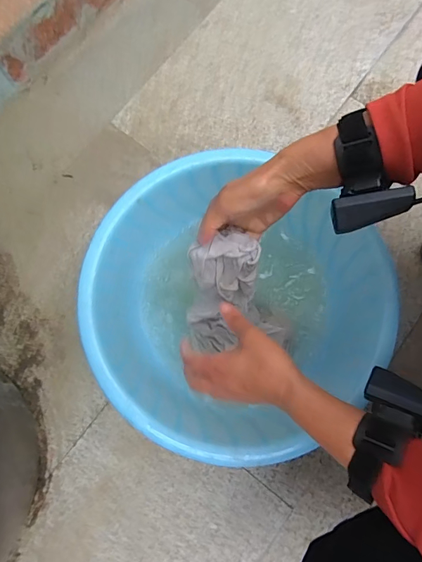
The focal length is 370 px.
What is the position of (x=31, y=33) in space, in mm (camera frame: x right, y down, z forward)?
(-284, -394, 595)

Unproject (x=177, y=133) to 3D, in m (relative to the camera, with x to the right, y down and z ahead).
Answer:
(-0.056, -0.249, 0.634)

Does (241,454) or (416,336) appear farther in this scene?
(416,336)

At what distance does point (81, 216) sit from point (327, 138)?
0.418 m

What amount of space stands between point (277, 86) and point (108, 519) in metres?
0.724

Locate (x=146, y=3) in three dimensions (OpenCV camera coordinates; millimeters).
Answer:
(-119, -514, 693)

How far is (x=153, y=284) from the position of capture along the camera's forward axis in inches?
21.46

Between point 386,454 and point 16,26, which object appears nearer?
point 386,454

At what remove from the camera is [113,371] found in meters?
0.435

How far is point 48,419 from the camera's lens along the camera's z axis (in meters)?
0.544

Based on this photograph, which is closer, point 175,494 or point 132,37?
point 175,494

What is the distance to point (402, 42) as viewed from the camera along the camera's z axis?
66.4cm

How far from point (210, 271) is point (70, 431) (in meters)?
0.329

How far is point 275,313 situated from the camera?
0.542 metres

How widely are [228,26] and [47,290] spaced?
0.560m

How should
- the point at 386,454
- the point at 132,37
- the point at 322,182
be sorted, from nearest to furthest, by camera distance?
the point at 386,454 → the point at 322,182 → the point at 132,37

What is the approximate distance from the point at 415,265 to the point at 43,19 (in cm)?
70.7

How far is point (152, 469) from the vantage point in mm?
530

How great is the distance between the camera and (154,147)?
0.630 m

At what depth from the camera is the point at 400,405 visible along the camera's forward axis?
0.313m

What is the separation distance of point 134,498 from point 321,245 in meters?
0.439

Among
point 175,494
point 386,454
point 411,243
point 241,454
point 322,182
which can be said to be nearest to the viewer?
point 386,454

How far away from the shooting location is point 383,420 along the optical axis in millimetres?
303
